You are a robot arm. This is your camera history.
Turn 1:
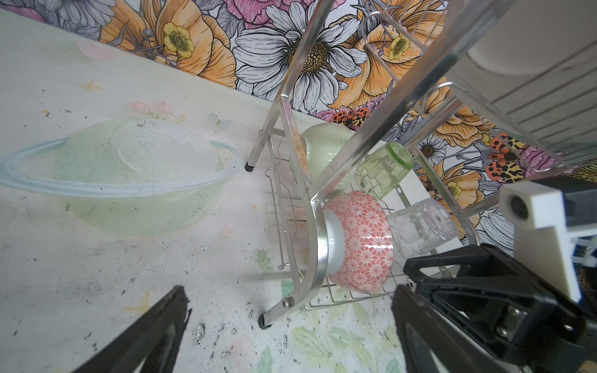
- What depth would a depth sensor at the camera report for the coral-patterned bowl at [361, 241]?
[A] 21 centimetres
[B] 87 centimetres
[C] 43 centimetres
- A
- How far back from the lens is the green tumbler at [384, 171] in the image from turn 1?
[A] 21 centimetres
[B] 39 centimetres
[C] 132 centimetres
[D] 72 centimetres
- B
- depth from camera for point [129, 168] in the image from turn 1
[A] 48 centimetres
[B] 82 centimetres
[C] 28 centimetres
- C
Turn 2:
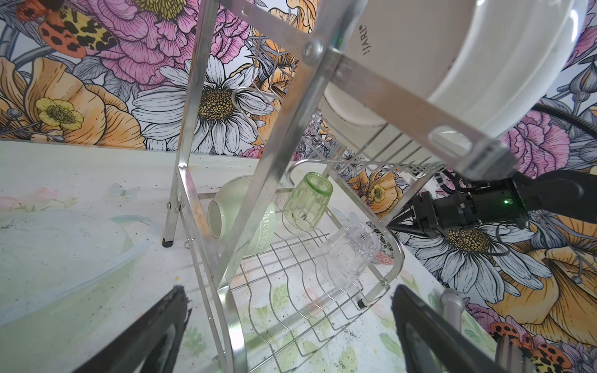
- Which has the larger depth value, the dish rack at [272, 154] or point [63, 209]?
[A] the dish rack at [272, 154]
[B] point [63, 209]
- B
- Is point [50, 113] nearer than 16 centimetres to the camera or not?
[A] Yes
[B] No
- B
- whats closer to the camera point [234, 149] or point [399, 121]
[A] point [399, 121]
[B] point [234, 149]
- A
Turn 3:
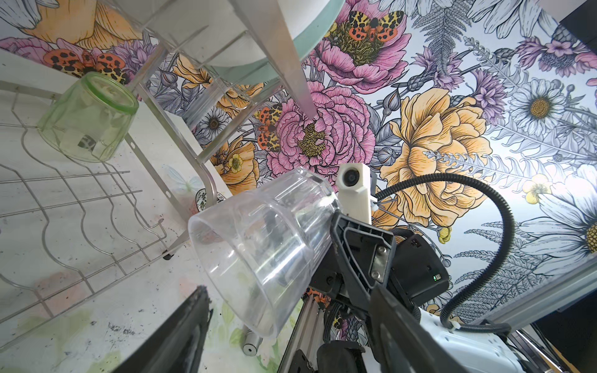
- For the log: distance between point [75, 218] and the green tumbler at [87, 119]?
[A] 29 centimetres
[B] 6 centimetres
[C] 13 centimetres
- C
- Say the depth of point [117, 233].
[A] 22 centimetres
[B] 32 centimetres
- B
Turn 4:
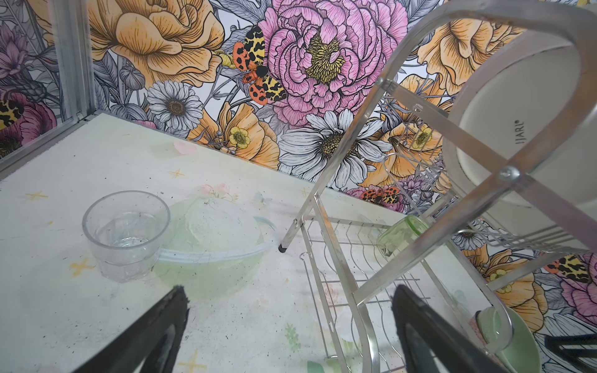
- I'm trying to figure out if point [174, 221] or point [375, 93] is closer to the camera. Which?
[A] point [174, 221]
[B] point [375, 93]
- B
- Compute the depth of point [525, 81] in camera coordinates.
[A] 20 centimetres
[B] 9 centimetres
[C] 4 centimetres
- A
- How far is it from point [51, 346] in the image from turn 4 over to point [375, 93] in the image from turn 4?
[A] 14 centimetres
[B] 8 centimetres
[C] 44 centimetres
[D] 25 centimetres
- C
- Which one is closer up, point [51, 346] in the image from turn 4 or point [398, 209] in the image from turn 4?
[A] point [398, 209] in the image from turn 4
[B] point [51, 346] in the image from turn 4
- B
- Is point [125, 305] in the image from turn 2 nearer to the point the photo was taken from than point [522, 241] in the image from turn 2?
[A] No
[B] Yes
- B
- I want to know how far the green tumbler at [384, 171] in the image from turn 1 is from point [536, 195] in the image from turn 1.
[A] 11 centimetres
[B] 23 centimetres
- B
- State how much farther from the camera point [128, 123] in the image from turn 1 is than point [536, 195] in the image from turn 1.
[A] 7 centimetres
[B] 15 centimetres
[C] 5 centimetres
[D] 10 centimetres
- B
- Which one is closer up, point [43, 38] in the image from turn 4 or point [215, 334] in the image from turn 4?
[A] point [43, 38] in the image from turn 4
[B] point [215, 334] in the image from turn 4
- B
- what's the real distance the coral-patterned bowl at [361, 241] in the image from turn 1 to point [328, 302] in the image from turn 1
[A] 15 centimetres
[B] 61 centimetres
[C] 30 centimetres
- A
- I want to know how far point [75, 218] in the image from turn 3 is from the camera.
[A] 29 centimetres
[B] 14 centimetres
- A
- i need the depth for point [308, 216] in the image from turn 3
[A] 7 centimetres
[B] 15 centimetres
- B
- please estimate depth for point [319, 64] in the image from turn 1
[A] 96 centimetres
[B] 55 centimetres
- B
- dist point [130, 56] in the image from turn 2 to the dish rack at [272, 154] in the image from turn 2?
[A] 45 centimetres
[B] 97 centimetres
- A
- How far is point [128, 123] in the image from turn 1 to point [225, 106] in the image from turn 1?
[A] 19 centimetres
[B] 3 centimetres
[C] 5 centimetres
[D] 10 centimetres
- A
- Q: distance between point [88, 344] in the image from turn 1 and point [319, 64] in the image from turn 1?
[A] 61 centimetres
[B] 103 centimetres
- A
